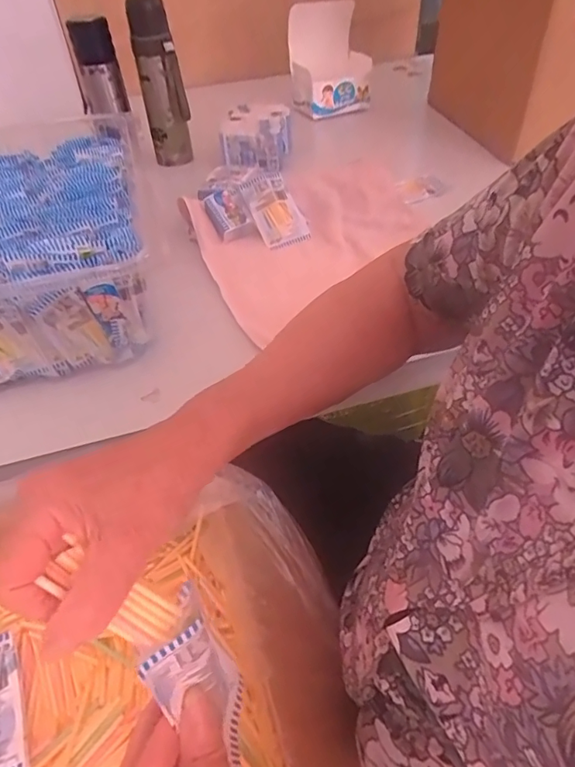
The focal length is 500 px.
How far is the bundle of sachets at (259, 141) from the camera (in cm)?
89.2
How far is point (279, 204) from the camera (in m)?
0.68
